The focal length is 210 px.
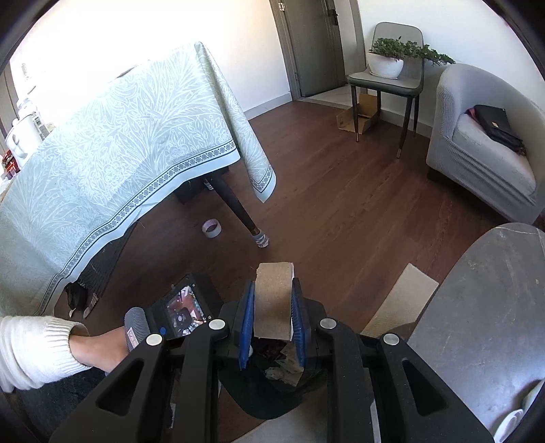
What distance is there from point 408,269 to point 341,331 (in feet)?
2.349

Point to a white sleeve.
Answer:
[40, 351]

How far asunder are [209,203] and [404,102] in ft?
4.888

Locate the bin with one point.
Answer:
[269, 406]

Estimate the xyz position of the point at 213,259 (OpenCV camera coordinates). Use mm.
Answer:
(-242, 123, 829)

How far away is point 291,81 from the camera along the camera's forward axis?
1728 mm

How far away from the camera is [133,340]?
162 mm

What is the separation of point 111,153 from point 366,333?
77.4 centimetres

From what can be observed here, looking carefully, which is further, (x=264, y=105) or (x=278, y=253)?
(x=264, y=105)

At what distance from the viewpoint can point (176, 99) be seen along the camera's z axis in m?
0.305

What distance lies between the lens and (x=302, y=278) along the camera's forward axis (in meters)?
0.701

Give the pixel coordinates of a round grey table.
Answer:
(494, 307)

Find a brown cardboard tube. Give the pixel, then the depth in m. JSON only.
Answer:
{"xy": [274, 300], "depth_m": 0.103}

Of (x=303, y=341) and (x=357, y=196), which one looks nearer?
(x=303, y=341)

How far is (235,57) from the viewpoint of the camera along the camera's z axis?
4.226 feet

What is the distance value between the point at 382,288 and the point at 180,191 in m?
1.056

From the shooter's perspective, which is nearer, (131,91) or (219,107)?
(131,91)

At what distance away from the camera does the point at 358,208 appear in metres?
0.834

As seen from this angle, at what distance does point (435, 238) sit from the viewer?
0.654 meters

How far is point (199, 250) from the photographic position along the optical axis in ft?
2.867

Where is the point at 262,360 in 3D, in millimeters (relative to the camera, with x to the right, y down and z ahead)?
(-28, 389, 535)
